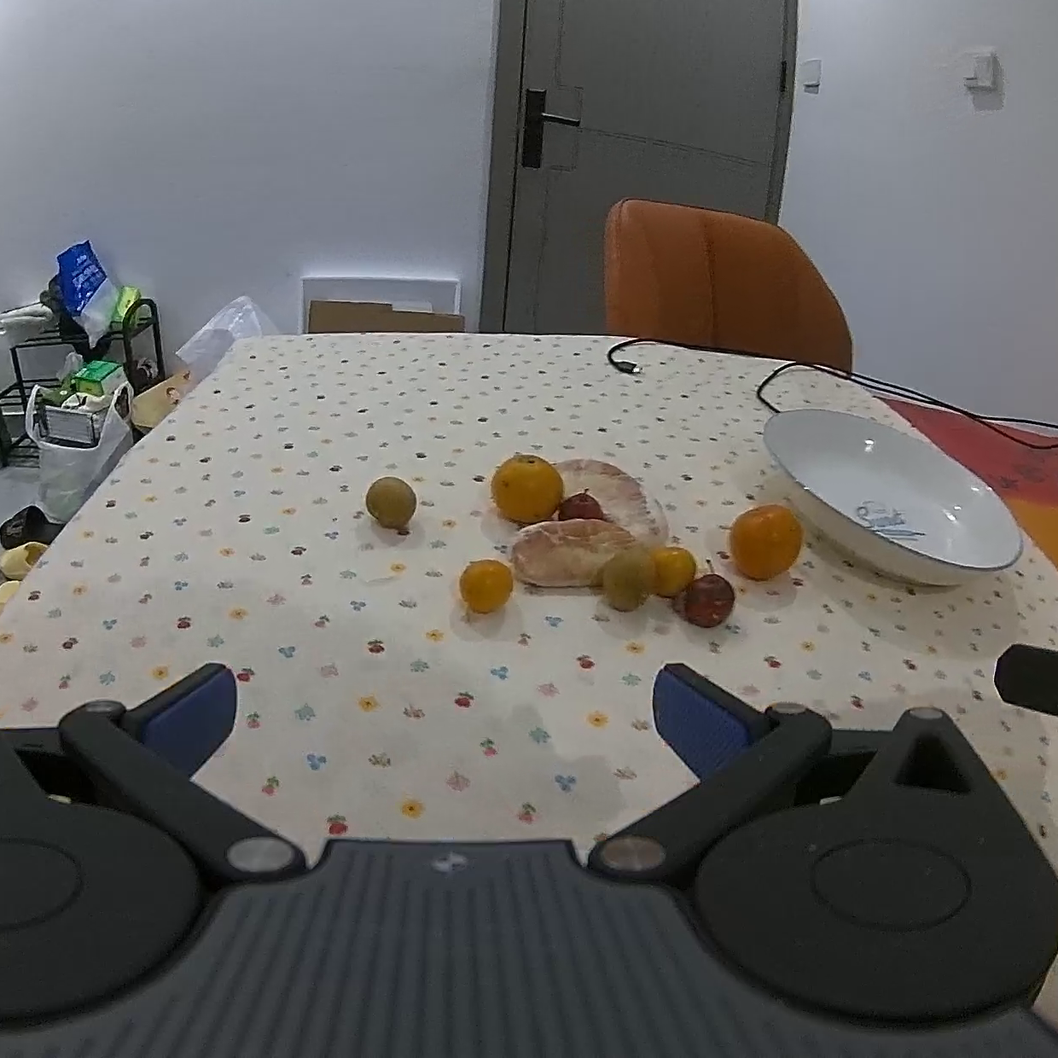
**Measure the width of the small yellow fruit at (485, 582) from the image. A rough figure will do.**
Around 24 millimetres

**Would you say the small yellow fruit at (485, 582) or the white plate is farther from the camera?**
The white plate

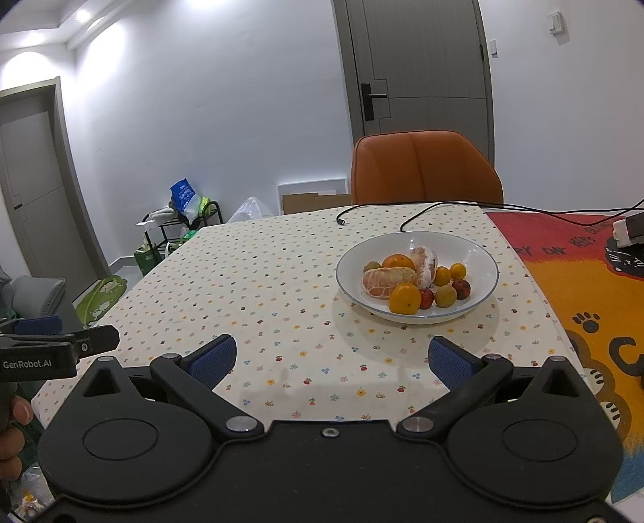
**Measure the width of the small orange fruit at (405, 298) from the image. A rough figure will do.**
Around 34 millimetres

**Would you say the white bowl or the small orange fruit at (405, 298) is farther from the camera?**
The white bowl

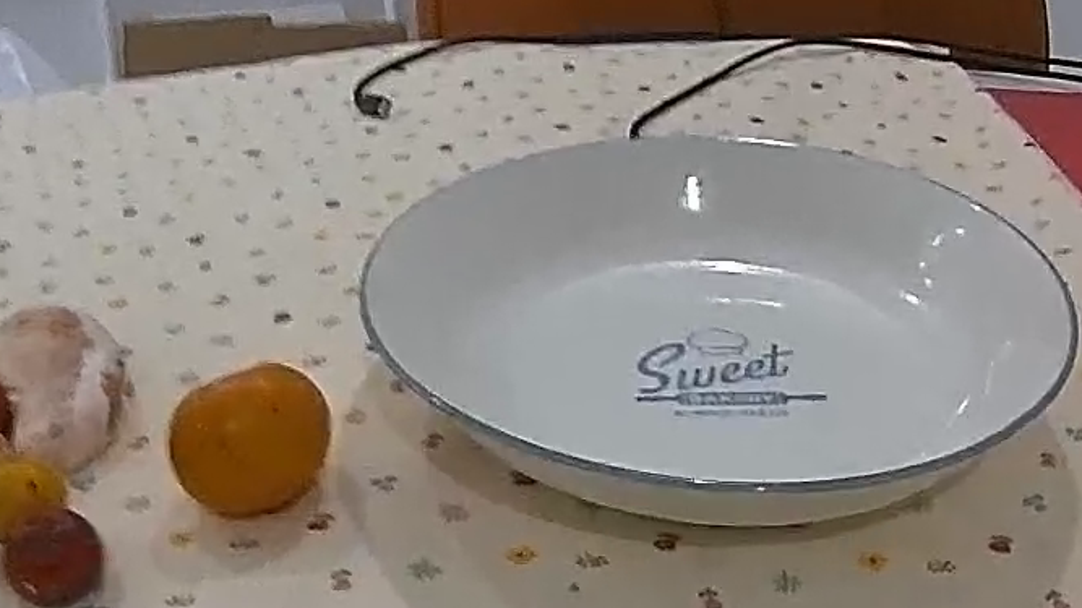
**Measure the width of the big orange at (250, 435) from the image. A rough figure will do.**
Around 43 millimetres

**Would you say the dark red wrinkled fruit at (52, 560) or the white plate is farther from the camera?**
The white plate

